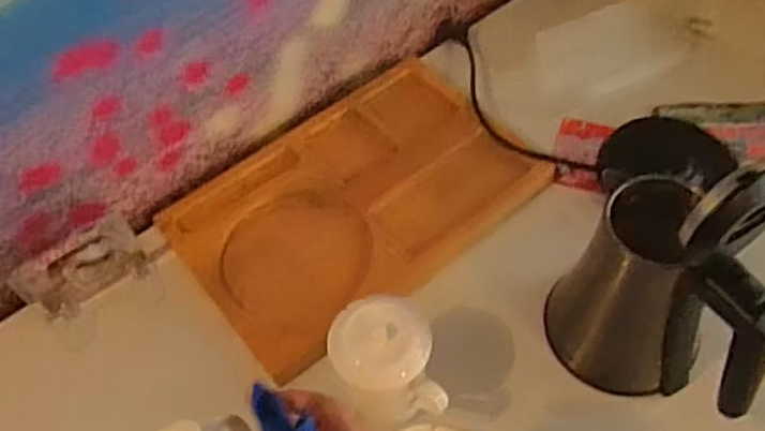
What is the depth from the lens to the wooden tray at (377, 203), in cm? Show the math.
Edges: (217, 306), (475, 117)
Physical size across the line of sight: about 34.1 cm
Apparent size = sqrt((475 - 217)^2 + (306 - 117)^2) = 320 px
Focal length: about 730 px
Depth = focal length * physical size / apparent size = 730 * 34.1 / 320 = 77.8 cm
